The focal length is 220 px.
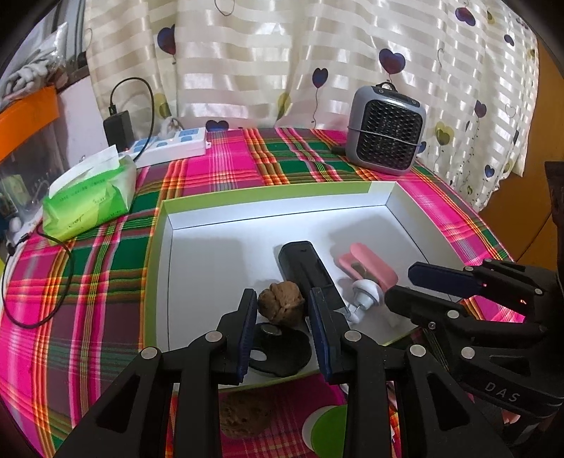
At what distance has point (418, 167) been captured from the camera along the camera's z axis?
36.7cm

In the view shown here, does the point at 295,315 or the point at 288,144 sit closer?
the point at 295,315

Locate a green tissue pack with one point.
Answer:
(89, 200)

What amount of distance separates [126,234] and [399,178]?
0.39 metres

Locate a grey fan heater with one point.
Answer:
(384, 131)

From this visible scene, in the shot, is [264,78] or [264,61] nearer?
[264,61]

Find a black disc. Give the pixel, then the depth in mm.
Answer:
(282, 351), 105 mm

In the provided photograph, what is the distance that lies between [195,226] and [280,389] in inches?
6.07

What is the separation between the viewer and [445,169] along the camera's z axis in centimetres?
54.3

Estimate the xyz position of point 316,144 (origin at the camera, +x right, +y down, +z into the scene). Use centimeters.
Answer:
(6.2, -17.2, 36.6)

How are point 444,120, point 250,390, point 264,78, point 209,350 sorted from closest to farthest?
point 209,350 → point 250,390 → point 264,78 → point 444,120

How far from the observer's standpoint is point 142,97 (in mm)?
271

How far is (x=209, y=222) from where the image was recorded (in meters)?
0.19

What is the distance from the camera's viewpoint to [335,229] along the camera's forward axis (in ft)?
0.67

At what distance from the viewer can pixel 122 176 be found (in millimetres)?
187

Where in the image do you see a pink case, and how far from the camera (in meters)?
[367,266], 0.147 meters

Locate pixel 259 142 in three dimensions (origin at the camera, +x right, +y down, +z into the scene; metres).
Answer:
(-0.039, -0.169, 0.351)

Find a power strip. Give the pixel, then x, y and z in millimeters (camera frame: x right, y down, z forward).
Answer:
(172,148), at (-166, -137, 279)

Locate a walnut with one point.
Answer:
(280, 304)

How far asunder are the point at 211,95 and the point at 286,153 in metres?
0.19

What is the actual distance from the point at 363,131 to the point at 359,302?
0.809 ft

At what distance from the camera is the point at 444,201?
0.28 m

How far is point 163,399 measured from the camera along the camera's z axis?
2.02 inches
